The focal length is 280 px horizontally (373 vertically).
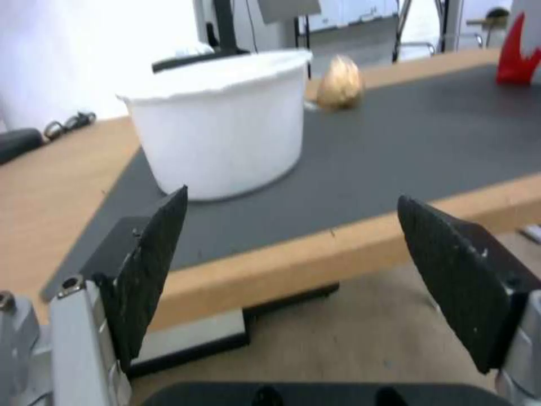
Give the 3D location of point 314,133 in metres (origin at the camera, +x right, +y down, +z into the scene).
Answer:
(0.069, -0.081, 0.418)

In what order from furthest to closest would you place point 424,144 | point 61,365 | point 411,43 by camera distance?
1. point 411,43
2. point 424,144
3. point 61,365

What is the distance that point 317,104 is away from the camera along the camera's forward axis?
20.15 inches

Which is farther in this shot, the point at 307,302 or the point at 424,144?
the point at 307,302

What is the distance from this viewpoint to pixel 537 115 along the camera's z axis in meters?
0.356

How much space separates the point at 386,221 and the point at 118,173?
372 millimetres

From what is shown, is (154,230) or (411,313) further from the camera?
(411,313)

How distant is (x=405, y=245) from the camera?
0.220 metres

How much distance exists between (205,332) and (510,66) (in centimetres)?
108.3

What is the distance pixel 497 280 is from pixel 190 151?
239 mm

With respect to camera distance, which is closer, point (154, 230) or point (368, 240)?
point (154, 230)

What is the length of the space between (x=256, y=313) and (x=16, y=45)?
3.356ft

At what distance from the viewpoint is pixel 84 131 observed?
68.2 cm

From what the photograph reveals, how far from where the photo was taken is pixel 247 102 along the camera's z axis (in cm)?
24.8

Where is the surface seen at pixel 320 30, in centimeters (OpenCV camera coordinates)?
(52.2, -132.3, 277.8)

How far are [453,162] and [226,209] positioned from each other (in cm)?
24.2

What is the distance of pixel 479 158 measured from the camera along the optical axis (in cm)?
28.9

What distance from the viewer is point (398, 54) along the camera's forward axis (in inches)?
91.84

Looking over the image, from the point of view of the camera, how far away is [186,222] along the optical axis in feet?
0.878

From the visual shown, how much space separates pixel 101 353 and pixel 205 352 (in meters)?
1.143

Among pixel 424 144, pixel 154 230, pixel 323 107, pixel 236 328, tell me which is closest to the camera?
pixel 154 230

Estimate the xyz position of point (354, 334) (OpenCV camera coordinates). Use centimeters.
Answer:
(34.1, 39.2, 109.3)

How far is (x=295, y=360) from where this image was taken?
1037 mm
